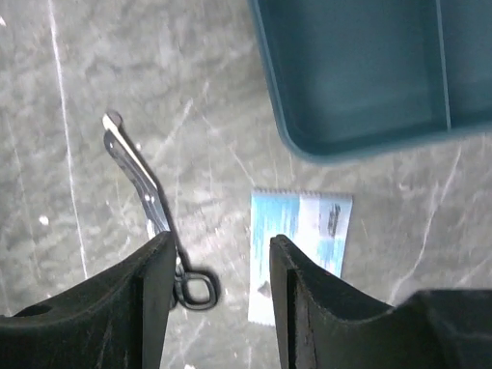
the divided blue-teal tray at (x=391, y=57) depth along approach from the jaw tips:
9.4 cm
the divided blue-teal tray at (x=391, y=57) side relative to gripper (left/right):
right
